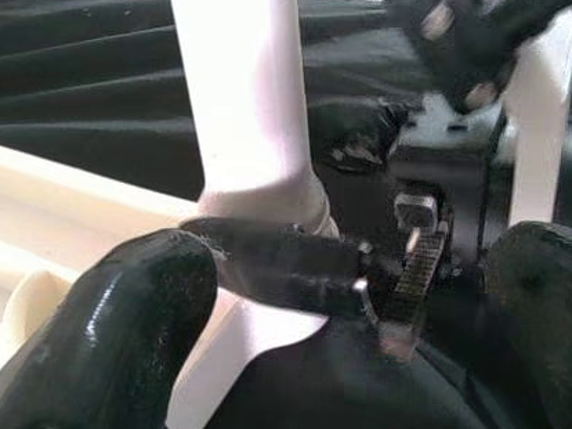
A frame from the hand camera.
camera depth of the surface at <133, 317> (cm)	7.1
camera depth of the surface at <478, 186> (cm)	14.8
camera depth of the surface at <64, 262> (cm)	25.0
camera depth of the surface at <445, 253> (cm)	16.2
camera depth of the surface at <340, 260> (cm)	13.4
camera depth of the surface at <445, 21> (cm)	12.5
